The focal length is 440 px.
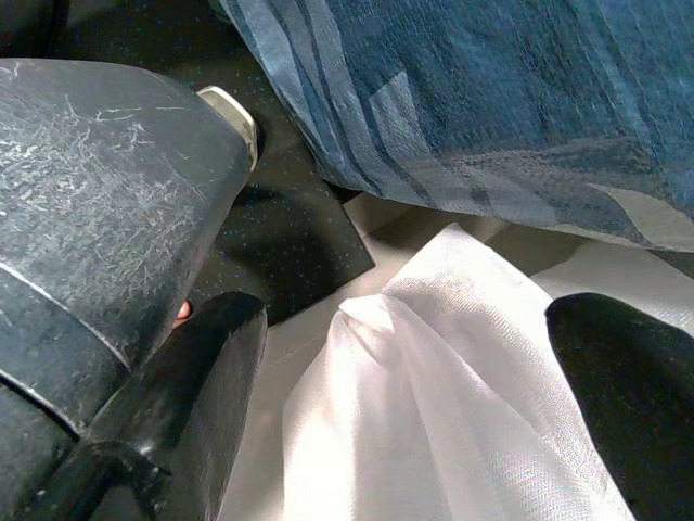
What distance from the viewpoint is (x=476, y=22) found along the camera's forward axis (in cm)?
14.3

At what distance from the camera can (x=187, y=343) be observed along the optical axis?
0.07m

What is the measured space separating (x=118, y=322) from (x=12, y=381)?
0.058 ft

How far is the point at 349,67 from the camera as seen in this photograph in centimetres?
22.2

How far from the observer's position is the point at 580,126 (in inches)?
5.43

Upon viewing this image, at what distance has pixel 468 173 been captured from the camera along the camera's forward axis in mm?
216

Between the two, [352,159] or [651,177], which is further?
[352,159]

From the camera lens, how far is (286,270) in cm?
63.3

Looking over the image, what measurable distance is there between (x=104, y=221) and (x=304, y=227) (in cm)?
52.8

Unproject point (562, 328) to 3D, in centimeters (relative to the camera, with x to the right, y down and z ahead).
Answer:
(4.6, 1.6, 9.5)

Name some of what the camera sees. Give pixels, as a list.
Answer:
- white cloth (434,402)

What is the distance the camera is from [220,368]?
0.228 feet

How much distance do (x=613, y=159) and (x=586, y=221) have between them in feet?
0.20

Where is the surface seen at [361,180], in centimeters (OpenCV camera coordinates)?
(1.0, -5.6, 32.9)

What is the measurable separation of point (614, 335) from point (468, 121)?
0.12 metres

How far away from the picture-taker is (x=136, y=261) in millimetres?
88

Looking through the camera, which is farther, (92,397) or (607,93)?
(607,93)

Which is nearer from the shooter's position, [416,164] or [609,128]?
[609,128]
